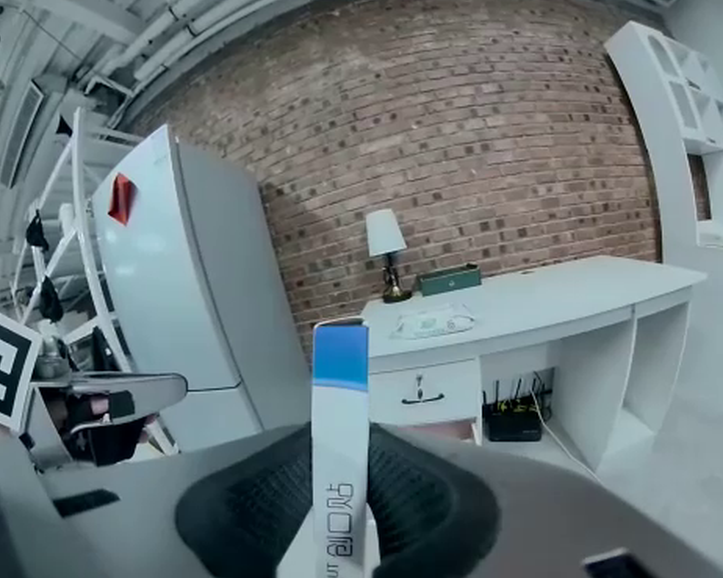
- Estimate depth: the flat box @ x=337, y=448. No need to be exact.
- 86 mm
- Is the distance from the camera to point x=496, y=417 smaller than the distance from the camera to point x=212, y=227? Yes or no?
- no
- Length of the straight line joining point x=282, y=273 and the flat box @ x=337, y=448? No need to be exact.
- 1235 mm
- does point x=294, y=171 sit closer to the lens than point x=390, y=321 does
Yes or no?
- no
